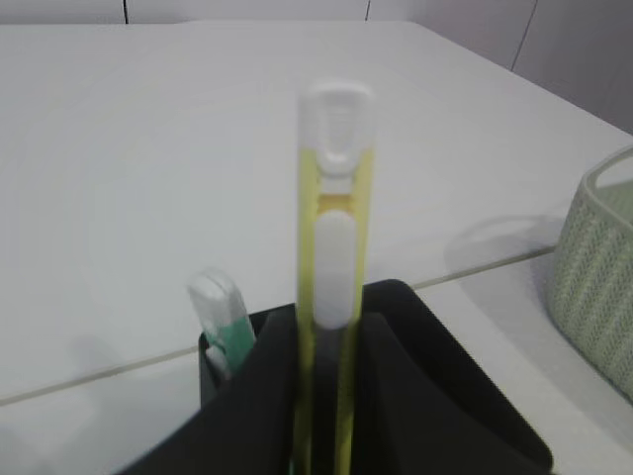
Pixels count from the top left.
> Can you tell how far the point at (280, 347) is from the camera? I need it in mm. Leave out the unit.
98
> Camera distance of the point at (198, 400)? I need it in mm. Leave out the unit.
238
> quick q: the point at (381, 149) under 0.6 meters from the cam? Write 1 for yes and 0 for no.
1
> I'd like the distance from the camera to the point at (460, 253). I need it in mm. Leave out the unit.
355
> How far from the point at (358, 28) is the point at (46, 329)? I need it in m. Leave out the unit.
0.689
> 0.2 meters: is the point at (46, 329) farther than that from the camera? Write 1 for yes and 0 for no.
1
